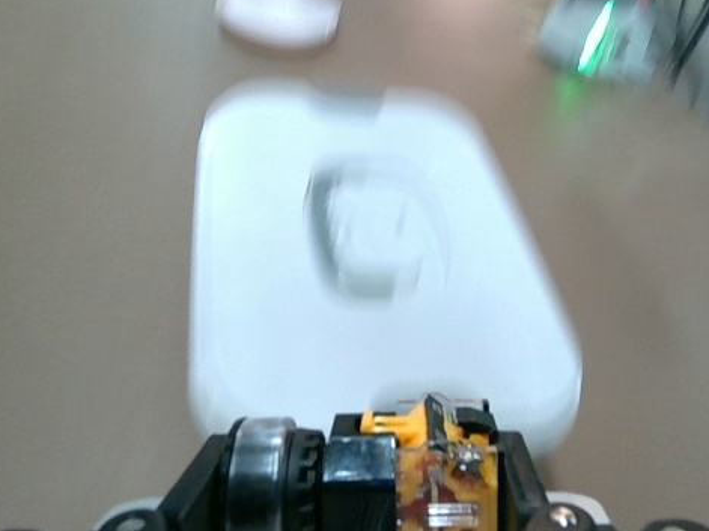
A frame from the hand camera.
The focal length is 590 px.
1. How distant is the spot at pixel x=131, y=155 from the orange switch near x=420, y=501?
Around 58.9 centimeters
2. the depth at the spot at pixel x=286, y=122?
Around 46.9 centimeters
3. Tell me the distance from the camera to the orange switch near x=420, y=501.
Around 13.6 centimeters
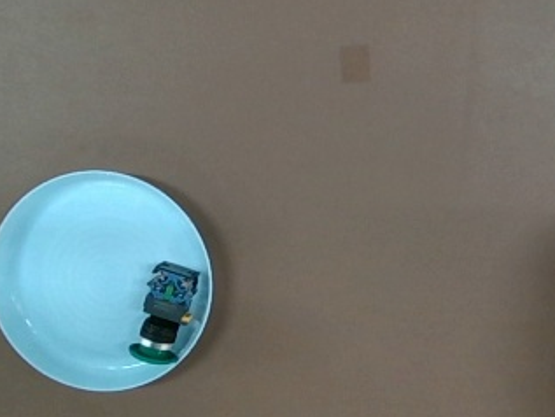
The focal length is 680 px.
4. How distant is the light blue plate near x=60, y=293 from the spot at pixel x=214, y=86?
Around 21.9 centimeters
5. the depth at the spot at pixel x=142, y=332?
Around 56.6 centimeters
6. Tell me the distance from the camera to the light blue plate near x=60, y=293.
Around 60.1 centimeters
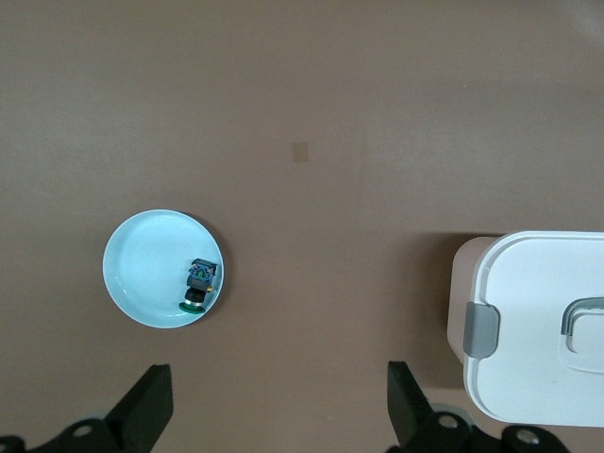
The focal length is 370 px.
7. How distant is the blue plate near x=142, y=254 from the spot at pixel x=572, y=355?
Around 60.1 centimeters
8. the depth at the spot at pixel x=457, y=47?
Around 53.9 centimeters
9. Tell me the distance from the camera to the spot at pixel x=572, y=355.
Around 43.3 centimeters
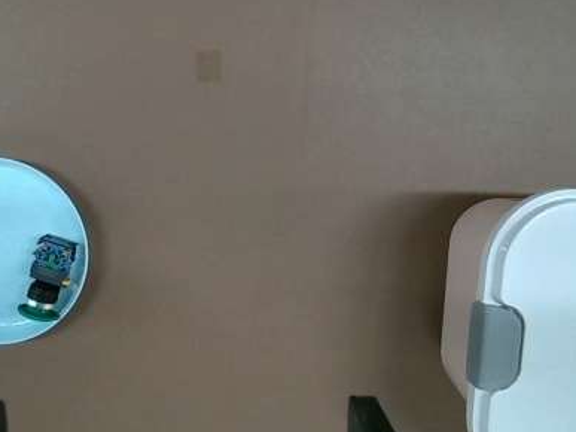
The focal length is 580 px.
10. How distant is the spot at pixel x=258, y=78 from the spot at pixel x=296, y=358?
Around 28.4 centimeters
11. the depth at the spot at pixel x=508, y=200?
Around 54.5 centimeters
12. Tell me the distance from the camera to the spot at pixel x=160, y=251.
Around 56.7 centimeters
